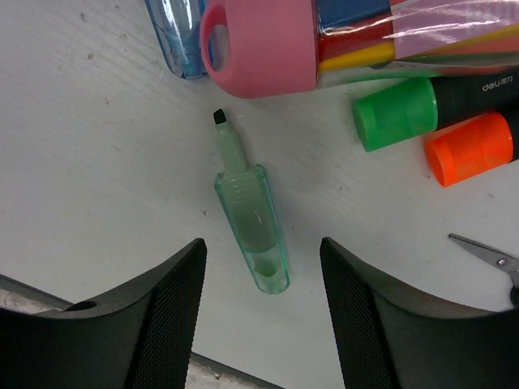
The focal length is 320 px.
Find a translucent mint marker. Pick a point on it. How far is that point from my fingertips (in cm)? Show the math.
Where the fingertips would meet: pixel (262, 237), depth: about 14.9 cm
Translucent mint marker: pixel (240, 185), depth: about 16.6 cm
Ahead = object depth - fingertip depth = 16.6 - 14.9 = 1.7 cm
Right of the fingertips: about -1.2 cm
Down from the fingertips: about -2.5 cm
Total distance = sqrt(ahead^2 + right^2 + down^2) = sqrt(1.7^2 + (-1.2)^2 + (-2.5)^2) = 3.3 cm
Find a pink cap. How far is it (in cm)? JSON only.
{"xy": [271, 61], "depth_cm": 10.8}
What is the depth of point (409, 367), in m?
0.060
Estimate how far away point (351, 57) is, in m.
0.111
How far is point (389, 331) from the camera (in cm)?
6.6
